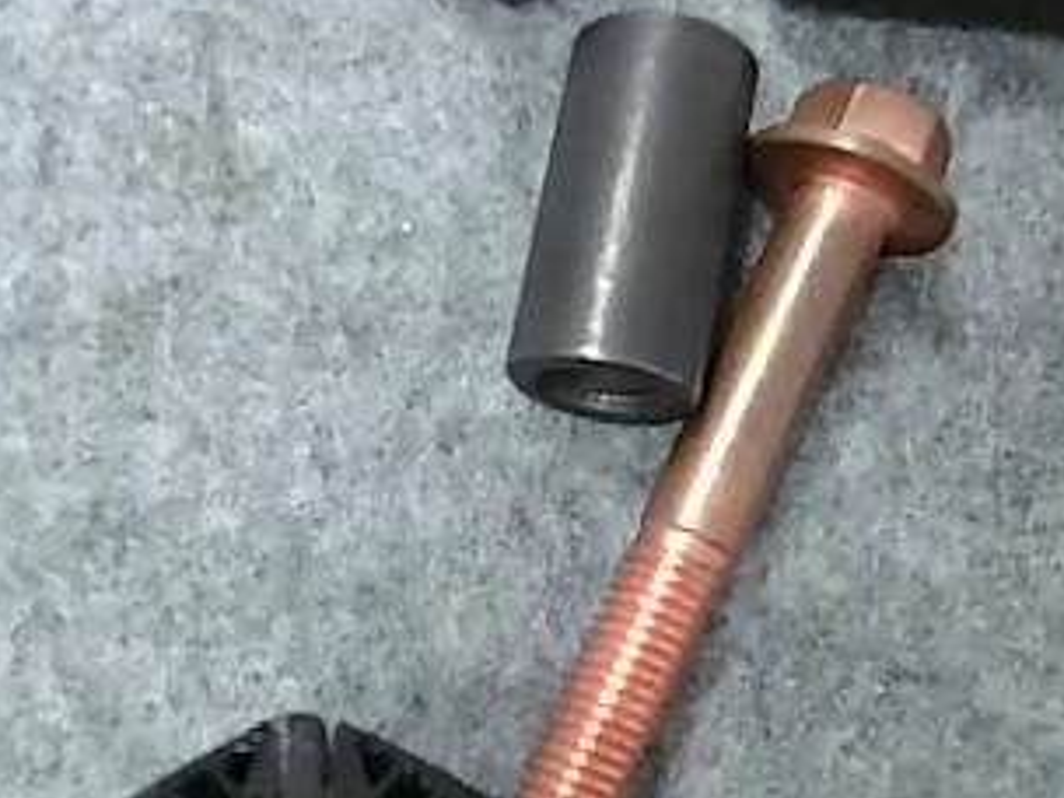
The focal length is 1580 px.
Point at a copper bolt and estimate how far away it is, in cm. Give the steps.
Position in the image: (845, 173)
Edge pixels: (528, 763), (904, 94)
Apparent span = √((904 − 528)² + (763 − 94)²) = 767 px
Actual span ≈ 6.7 cm
Depth = focal length × actual span ÷ apparent span = 1580 × 6.7 ÷ 767 = 13.8 cm
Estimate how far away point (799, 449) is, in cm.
15.4
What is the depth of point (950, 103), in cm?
16.2
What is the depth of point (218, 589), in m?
0.148
